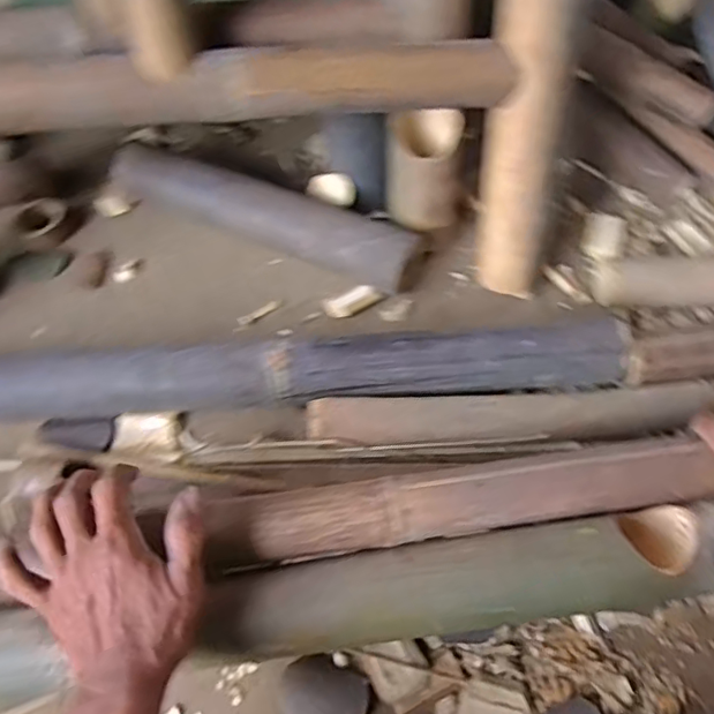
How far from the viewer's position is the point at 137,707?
0.397 meters

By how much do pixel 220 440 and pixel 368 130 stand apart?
38.1 cm

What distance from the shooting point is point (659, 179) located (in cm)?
78.7

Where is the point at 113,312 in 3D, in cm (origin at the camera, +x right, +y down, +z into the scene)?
(-26.7, -4.9, 71.3)

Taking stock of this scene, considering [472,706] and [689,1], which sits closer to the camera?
[472,706]

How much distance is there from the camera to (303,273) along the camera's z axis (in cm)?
72.2

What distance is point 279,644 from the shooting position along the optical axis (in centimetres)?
47.9

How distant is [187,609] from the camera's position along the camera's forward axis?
0.430m

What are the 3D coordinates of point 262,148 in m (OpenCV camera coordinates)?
(-0.124, -0.274, 0.846)

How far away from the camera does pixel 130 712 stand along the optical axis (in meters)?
0.394

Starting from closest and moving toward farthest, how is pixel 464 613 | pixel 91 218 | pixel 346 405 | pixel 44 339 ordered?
pixel 464 613 < pixel 346 405 < pixel 44 339 < pixel 91 218

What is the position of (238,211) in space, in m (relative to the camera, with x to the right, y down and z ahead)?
(-0.135, -0.166, 0.737)

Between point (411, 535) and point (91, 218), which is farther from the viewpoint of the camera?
point (91, 218)

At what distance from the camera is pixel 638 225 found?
2.554ft

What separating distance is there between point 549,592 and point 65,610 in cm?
34.7

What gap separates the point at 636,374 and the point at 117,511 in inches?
18.72

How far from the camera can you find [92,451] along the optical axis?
23.94 inches

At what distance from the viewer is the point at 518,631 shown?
1.787ft

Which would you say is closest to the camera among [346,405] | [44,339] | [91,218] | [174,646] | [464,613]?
[174,646]

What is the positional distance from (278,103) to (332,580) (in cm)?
40.1

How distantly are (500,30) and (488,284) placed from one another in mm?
256

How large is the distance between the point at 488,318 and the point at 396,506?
0.302 metres

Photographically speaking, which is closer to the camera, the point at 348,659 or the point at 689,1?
the point at 348,659
